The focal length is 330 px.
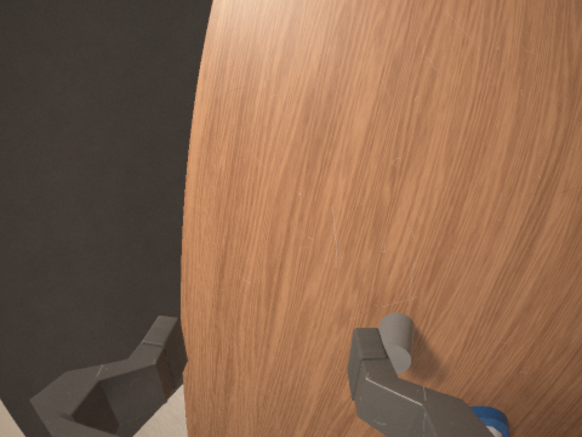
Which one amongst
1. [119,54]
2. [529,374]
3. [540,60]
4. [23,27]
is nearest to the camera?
[540,60]

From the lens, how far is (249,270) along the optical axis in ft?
1.040

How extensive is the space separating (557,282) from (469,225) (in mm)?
99

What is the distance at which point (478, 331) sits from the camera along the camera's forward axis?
248 mm

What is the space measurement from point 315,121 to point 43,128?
0.401 meters

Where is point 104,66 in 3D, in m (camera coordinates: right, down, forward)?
(-0.302, -0.245, 0.435)

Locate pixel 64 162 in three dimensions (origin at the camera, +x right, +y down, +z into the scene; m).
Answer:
(-0.356, -0.088, 0.429)

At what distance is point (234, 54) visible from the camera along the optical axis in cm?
25.8

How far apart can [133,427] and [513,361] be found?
1.012 meters

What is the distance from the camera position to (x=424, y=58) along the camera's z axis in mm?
206

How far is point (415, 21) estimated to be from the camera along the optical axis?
0.199m

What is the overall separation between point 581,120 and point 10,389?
832 millimetres

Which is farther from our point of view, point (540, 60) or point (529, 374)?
point (529, 374)

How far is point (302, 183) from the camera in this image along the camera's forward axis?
27.1 cm

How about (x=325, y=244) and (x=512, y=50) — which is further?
(x=325, y=244)

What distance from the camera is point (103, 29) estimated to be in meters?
0.401

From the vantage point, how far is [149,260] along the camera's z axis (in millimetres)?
714

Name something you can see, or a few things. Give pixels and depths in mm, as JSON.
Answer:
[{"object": "cylinder", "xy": [398, 339], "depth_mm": 237}]
